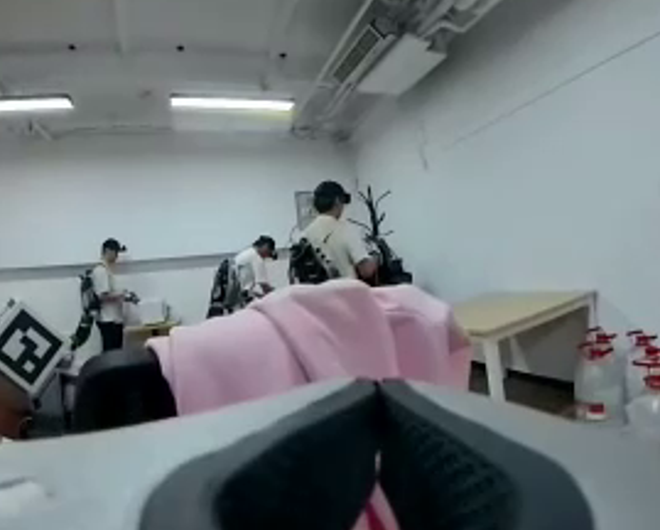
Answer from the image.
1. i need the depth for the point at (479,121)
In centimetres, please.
Roughly 291 centimetres
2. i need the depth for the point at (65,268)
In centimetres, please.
Roughly 437 centimetres
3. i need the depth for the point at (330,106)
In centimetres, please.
Roughly 448 centimetres
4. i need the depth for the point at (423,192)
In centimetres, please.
Roughly 390 centimetres
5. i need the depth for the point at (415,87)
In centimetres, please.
Roughly 374 centimetres
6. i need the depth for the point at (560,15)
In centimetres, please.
Roughly 192 centimetres
